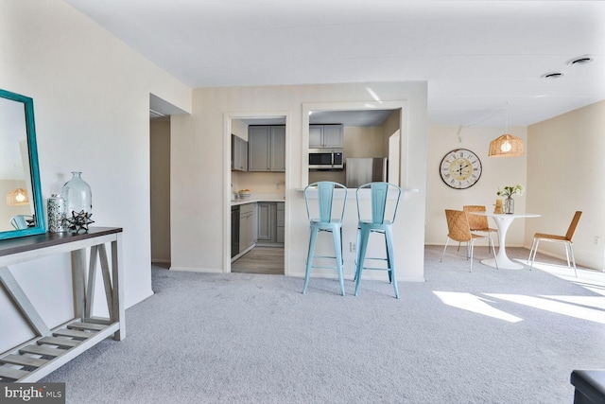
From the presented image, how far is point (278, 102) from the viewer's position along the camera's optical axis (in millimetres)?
3586

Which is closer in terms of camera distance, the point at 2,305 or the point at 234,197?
the point at 2,305

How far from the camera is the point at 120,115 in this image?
2.51 metres

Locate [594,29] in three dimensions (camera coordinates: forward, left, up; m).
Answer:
(2.21, -2.31, 1.36)

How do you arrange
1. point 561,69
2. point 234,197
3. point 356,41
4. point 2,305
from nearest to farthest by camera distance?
point 2,305 < point 356,41 < point 561,69 < point 234,197

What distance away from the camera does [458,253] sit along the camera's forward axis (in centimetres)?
503

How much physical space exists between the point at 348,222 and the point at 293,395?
89.8 inches

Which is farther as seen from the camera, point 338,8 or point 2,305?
point 338,8

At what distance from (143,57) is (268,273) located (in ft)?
9.24

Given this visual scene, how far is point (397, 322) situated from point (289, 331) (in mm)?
915

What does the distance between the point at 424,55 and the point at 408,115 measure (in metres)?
0.78

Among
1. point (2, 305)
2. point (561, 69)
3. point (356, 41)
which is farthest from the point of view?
point (561, 69)

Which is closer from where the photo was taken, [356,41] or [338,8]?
[338,8]

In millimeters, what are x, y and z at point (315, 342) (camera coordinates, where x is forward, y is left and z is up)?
(2014, -92, -1016)

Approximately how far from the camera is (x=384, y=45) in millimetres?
2529

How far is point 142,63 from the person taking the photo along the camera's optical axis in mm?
2775

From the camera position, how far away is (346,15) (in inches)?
82.3

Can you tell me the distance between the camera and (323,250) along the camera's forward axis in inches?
141

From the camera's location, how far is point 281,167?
18.3ft

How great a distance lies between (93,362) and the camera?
175cm

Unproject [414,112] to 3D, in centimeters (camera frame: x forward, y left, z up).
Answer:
(336, -135, 108)

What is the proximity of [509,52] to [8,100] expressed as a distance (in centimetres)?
387

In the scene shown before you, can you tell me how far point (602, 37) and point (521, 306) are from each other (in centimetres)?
243
